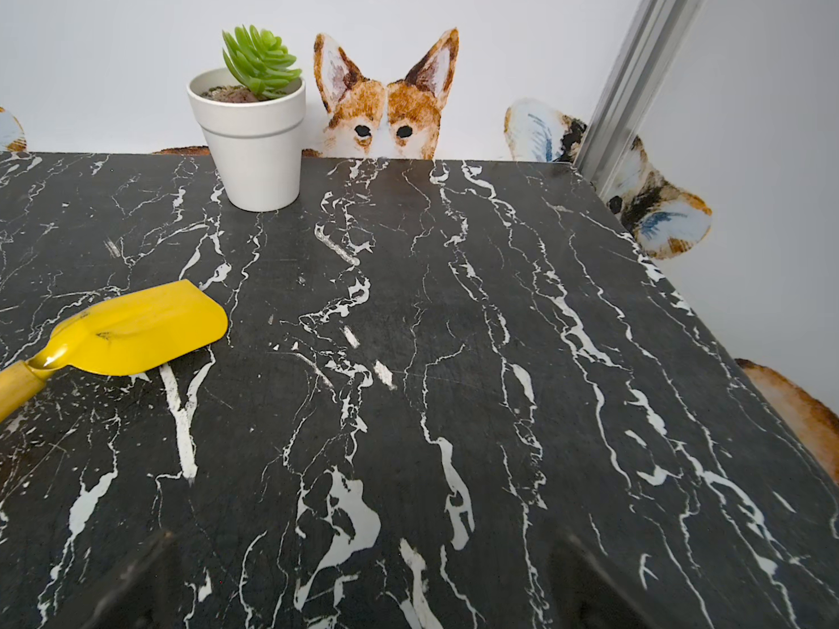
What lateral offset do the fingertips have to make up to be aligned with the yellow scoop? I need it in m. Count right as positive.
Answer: -0.125
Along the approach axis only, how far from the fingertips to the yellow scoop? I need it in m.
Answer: 0.136
